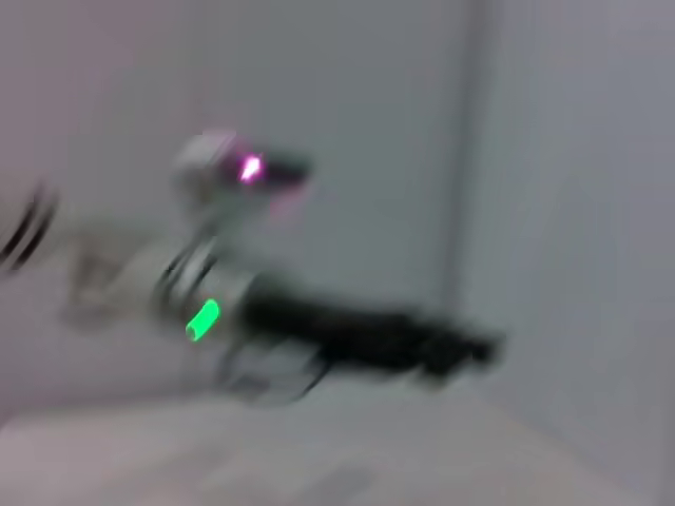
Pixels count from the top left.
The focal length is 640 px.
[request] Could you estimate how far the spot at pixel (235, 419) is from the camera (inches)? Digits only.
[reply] 31.6
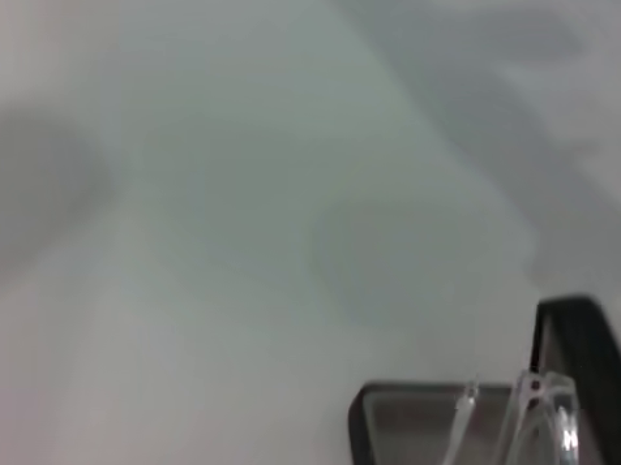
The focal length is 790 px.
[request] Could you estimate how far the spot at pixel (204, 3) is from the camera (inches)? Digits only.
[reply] 14.3
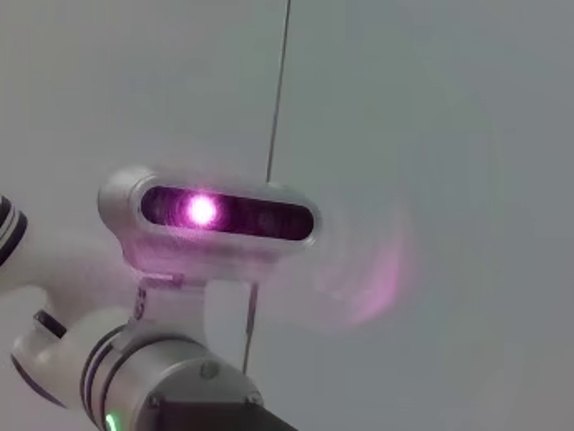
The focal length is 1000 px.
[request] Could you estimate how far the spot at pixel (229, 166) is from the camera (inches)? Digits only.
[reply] 31.3
